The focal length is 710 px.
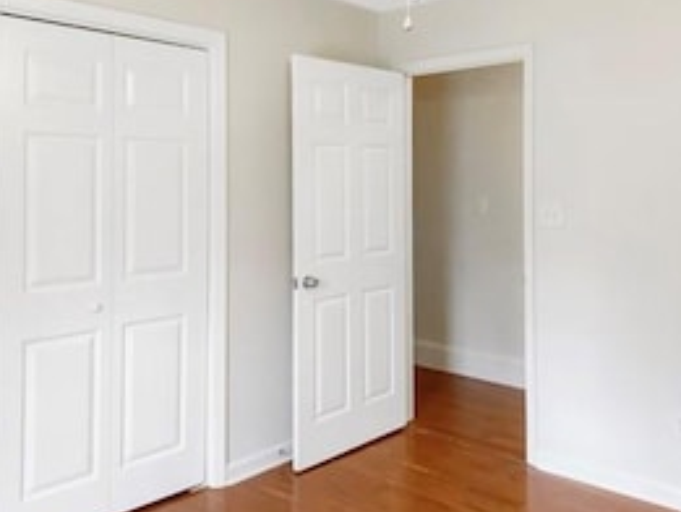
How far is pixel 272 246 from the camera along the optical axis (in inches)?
140

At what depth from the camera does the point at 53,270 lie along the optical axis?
286cm

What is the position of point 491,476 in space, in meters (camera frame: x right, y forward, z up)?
(0.74, 3.43, -1.04)

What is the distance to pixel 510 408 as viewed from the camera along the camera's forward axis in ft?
14.6

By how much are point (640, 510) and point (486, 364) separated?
2.17 metres

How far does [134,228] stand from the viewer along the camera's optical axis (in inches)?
121

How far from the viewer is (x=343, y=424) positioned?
373 centimetres

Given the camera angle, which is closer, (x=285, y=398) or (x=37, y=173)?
(x=37, y=173)

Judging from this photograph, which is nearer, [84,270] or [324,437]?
[84,270]

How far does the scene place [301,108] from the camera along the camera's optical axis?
346cm

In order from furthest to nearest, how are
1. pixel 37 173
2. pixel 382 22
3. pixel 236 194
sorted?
1. pixel 382 22
2. pixel 236 194
3. pixel 37 173

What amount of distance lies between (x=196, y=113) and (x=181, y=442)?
1465 millimetres

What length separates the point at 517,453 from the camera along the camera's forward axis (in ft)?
12.1

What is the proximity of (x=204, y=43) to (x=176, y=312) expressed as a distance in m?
1.20

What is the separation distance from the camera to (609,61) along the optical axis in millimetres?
3086

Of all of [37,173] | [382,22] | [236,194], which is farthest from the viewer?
[382,22]

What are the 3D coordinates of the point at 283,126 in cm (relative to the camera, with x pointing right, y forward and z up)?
(-27, 355, 65)

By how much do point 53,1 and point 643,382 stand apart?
2877 mm

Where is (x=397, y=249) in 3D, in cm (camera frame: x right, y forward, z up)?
(34, 396, 5)

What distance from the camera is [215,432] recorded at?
3402 millimetres

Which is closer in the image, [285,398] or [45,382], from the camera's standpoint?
[45,382]

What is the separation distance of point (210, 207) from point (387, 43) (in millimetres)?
1490

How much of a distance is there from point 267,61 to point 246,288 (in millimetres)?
1099
